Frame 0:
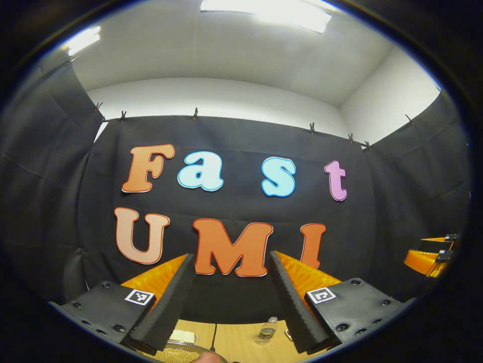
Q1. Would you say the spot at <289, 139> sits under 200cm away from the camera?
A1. Yes.

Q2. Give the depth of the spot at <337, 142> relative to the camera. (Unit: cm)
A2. ~92.5cm.

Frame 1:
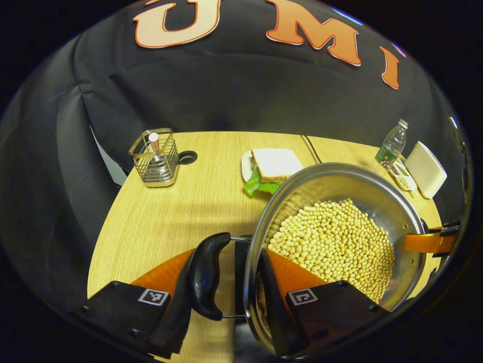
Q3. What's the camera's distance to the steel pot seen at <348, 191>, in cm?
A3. ~20.5cm.

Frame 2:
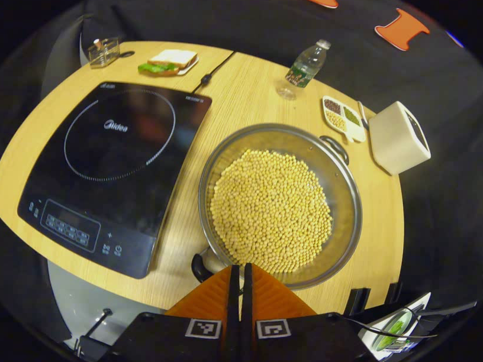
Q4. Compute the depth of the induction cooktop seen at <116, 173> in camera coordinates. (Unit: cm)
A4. ~18.4cm.

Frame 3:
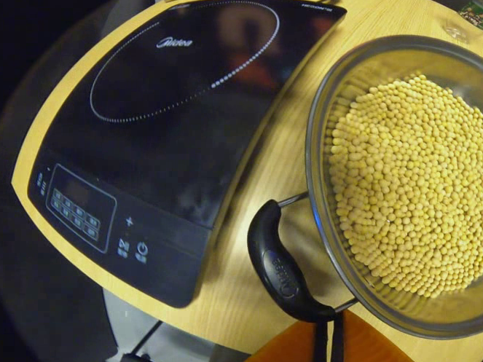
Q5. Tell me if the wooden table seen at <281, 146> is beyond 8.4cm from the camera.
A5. Yes.

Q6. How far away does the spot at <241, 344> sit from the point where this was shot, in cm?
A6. ~15.9cm.

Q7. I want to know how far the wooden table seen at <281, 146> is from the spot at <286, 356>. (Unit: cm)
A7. ~14.8cm.

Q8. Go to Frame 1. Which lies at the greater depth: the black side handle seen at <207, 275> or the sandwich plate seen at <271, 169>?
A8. The sandwich plate.

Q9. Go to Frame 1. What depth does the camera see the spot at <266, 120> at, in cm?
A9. ~50.2cm.

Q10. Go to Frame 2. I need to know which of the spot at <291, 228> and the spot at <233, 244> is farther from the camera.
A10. The spot at <291, 228>.

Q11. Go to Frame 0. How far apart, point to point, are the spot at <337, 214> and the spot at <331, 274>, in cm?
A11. ~36.4cm.

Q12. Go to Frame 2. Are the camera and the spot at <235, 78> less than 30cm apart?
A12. No.

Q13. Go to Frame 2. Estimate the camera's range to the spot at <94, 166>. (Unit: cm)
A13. ~17.7cm.

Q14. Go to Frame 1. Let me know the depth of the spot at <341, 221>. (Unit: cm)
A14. ~19.4cm.

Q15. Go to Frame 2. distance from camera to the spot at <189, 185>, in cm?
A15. ~24.0cm.

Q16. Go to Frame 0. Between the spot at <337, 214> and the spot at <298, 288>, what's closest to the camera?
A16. The spot at <298, 288>.

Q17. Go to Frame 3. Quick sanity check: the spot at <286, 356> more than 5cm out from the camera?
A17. Yes.

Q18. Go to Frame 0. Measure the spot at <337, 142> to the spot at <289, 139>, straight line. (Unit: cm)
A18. ~37.5cm.

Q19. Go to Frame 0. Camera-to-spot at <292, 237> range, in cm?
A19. ~65.3cm.

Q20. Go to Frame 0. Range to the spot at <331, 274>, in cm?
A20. ~58.9cm.

